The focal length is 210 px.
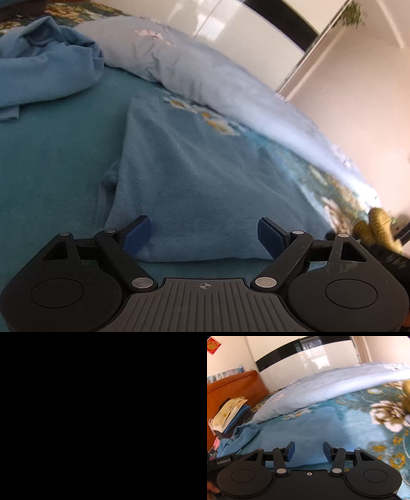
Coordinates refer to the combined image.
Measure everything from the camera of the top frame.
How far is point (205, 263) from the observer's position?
0.150 metres

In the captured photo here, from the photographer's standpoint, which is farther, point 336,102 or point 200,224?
point 336,102

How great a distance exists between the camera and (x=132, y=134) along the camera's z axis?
0.199 metres

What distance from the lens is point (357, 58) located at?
222.2cm

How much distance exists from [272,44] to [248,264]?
2.028 m

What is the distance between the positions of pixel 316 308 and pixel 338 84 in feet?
11.155

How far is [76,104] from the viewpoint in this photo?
21.1cm

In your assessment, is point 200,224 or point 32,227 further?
point 200,224

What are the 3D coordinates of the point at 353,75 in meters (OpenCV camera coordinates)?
(2.163, -1.363, 2.266)

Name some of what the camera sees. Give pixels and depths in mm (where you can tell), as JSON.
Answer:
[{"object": "pale quilt", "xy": [185, 62], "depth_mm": 394}, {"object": "bed", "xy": [40, 178], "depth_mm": 124}, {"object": "crumpled blue garment", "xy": [40, 68]}]

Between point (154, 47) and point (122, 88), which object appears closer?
point (122, 88)

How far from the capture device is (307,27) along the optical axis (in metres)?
1.524

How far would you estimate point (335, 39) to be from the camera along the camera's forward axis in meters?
2.657

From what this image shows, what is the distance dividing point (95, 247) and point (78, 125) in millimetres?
159

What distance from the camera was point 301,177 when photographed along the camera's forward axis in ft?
1.501

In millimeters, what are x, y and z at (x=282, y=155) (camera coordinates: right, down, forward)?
(194, -27, 493)

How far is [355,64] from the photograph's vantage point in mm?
2246

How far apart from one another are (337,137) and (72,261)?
9.604 feet
